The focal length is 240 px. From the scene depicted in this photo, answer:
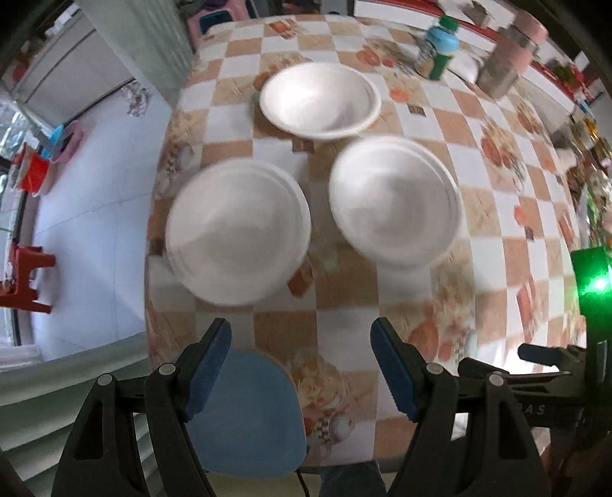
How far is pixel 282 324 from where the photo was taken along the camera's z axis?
0.773 ft

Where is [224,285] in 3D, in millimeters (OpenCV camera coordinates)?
(-68, 24, 201)

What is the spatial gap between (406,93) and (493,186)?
0.623ft

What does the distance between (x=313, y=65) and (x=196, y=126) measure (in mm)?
177

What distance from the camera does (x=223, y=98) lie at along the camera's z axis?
0.891ft

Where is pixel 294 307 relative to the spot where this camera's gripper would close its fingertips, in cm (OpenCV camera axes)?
(-0.7, 1.6, 10.7)

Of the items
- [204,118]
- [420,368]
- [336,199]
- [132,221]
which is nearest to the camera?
[420,368]

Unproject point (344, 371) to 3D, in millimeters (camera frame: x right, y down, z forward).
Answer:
(46, 121, 228)

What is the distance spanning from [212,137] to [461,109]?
1.264 ft

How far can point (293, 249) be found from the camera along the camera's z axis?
0.20 metres

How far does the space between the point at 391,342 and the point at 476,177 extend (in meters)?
0.30

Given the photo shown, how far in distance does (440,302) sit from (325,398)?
0.17 m

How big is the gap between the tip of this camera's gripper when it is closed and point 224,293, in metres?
0.09

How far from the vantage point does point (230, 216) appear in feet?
0.77

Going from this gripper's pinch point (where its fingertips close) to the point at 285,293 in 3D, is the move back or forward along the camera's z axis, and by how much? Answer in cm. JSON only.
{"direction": "forward", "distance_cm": 10.7}

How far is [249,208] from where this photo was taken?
0.23 m

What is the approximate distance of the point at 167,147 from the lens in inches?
10.28

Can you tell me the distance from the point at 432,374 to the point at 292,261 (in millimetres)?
148

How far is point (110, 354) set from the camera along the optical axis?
1.794 ft

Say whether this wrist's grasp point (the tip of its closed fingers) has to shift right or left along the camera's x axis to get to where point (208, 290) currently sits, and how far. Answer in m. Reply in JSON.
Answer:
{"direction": "left", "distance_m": 0.080}

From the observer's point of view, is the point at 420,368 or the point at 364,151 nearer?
the point at 420,368

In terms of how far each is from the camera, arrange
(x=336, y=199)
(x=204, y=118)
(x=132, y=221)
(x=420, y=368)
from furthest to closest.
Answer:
(x=132, y=221)
(x=204, y=118)
(x=336, y=199)
(x=420, y=368)

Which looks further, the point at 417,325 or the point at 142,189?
the point at 142,189

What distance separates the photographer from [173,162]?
256 millimetres

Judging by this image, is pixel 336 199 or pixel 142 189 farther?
pixel 142 189

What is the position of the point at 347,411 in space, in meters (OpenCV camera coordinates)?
(0.051, 0.171, 0.219)

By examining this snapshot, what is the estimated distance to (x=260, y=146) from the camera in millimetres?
257
